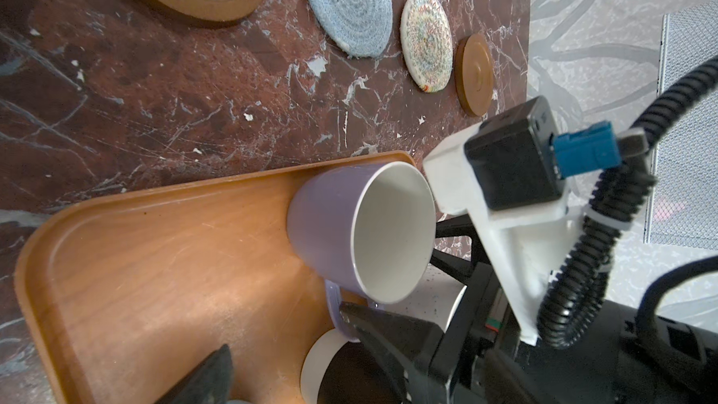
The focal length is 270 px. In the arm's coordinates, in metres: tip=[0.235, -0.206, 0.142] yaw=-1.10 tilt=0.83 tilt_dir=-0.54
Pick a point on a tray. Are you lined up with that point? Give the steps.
Tray: pixel (152, 275)
Going straight down, the gripper lands at: (224, 280)
Gap right in the image: about -0.040 m
Gap up in the image: about 0.011 m
Image right, in the arm's axes = (cos(yaw), sin(yaw)) = (cos(-1.10), sin(-1.10)) = (0.454, -0.891)
Image up, in the arm's axes = (-sin(yaw), cos(yaw)) = (0.891, 0.454)
Move = gap right * image right + gap up * image up = -0.040 * (0.454, -0.891) + 0.011 * (0.891, 0.454) = (-0.008, 0.041) m
Target = tip + move = (0.235, -0.206) + (-0.008, 0.041) = (0.227, -0.165) m
Distance to move = sqrt((-0.008)^2 + 0.041^2) = 0.042 m
Lined up (within 0.02 m)? 0.042 >= 0.02, so no
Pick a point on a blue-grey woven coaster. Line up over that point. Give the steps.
Blue-grey woven coaster: pixel (350, 1)
Going straight down, the gripper lands at: (224, 280)
Gap right in the image: about 0.110 m
Gap up in the image: about 0.218 m
Image right, in the arm's axes = (cos(yaw), sin(yaw)) = (cos(-1.10), sin(-1.10)) = (0.454, -0.891)
Image up, in the arm's axes = (-sin(yaw), cos(yaw)) = (0.891, 0.454)
Move = gap right * image right + gap up * image up = 0.110 * (0.454, -0.891) + 0.218 * (0.891, 0.454) = (0.244, 0.001) m
Target = tip + move = (0.235, -0.206) + (0.244, 0.001) = (0.479, -0.205) m
Distance to move = sqrt(0.244^2 + 0.001^2) = 0.244 m
Lined up before the move (within 0.02 m)? 0.244 >= 0.02, so no
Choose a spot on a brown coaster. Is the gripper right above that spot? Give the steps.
Brown coaster: pixel (474, 66)
Going straight down, the gripper lands at: (224, 280)
Gap right in the image: about 0.350 m
Gap up in the image: about 0.231 m
Image right, in the arm's axes = (cos(yaw), sin(yaw)) = (cos(-1.10), sin(-1.10)) = (0.454, -0.891)
Image up, in the arm's axes = (-sin(yaw), cos(yaw)) = (0.891, 0.454)
Move = gap right * image right + gap up * image up = 0.350 * (0.454, -0.891) + 0.231 * (0.891, 0.454) = (0.365, -0.207) m
Target = tip + move = (0.235, -0.206) + (0.365, -0.207) = (0.600, -0.413) m
Distance to move = sqrt(0.365^2 + (-0.207)^2) = 0.420 m
Lined up (within 0.02 m)? 0.420 >= 0.02, so no
